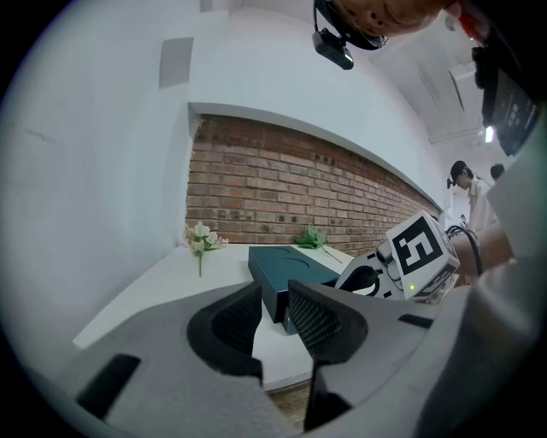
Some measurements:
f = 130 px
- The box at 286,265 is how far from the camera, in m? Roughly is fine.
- Around 0.28 m.
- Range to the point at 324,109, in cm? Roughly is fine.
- Looks like 59 cm.
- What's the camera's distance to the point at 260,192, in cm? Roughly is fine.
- The point at 260,192 sits about 68 cm away.
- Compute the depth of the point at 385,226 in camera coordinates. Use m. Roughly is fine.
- Around 1.04 m.
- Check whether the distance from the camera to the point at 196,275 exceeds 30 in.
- no
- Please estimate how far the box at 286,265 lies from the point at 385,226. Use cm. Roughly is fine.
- Roughly 133 cm.
